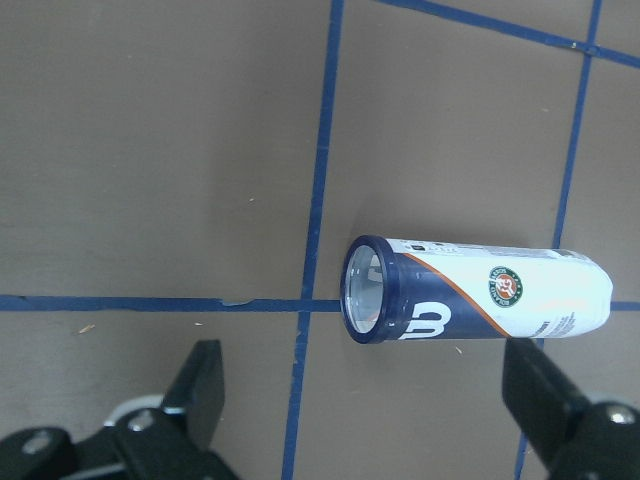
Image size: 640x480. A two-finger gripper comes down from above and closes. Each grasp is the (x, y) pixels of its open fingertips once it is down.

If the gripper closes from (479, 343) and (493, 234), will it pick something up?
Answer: Yes

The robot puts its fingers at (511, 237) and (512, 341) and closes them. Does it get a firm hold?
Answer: Yes

